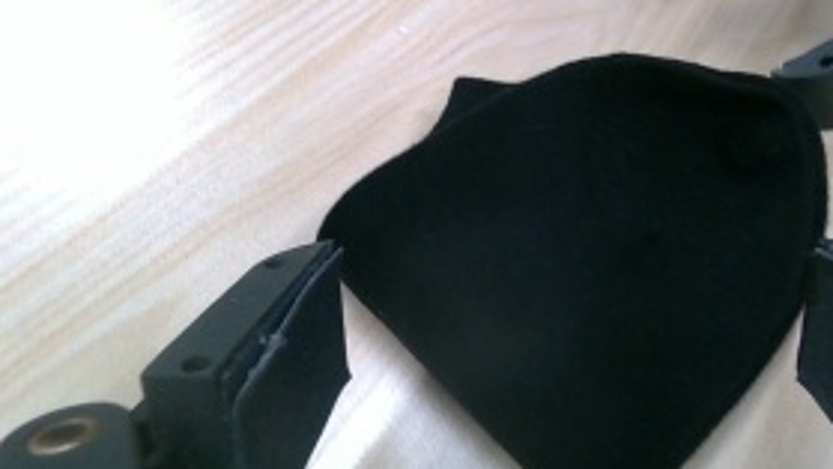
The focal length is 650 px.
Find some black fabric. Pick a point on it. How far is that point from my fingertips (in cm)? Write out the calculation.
Where the fingertips would meet: at (566, 282), depth ≈ 11.4 cm
Black fabric: at (583, 234), depth ≈ 14.8 cm
Forward = object depth − fingertip depth = 14.8 − 11.4 = 3.4 cm
Right of the fingertips ≈ 0.7 cm
Down from the fingertips ≈ -0.9 cm
Straight-line distance = √(forward² + right² + down²) = √(3.4² + 0.7² + (-0.9)²) = 3.6 cm
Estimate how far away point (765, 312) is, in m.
0.129
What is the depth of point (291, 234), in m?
0.159
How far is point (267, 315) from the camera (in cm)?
7.8
